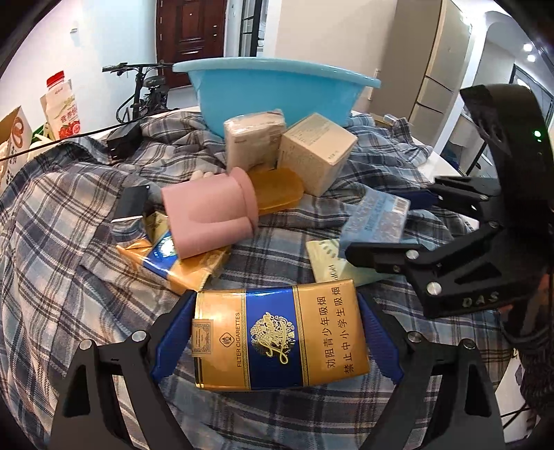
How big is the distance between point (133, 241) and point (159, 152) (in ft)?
0.58

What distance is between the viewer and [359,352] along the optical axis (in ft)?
0.28

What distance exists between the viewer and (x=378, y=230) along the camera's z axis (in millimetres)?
135

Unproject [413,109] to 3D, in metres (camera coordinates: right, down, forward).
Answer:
(1.038, -0.949, 1.161)

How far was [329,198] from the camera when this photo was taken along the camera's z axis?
8.82 inches

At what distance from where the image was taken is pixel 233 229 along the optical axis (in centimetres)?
14.5

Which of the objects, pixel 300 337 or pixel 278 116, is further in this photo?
pixel 278 116

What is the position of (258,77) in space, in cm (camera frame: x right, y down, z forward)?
(-1.8, -15.1, 16.4)

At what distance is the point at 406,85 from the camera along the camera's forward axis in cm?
110.8

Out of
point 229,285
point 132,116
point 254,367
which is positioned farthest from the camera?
point 132,116

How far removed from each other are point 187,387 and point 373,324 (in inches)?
4.69

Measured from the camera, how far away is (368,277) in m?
0.16

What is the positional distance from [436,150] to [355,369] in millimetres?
2480

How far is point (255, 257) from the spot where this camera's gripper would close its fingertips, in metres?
0.05

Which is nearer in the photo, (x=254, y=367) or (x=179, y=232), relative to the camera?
(x=254, y=367)

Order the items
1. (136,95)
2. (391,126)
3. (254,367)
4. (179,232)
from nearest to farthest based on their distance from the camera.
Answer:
(254,367) < (179,232) < (391,126) < (136,95)

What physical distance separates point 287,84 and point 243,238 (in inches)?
6.05

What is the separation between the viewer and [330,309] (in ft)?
0.32

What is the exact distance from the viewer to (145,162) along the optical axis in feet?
0.78

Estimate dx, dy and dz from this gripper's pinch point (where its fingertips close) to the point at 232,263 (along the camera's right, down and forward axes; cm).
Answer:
(-3.5, -1.1, 3.6)

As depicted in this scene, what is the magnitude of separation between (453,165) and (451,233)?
3148 millimetres

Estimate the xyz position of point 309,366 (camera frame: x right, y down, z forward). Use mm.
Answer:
(15, 61, 83)

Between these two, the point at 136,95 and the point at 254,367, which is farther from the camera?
the point at 136,95

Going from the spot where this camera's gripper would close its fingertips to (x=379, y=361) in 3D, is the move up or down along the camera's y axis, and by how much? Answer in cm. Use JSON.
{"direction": "down", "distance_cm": 2.0}

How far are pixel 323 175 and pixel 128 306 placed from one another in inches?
7.87

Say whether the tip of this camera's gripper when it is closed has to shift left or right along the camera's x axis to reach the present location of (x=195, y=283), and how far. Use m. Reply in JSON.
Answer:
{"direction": "left", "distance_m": 0.053}

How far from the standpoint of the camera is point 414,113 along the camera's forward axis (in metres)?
1.18
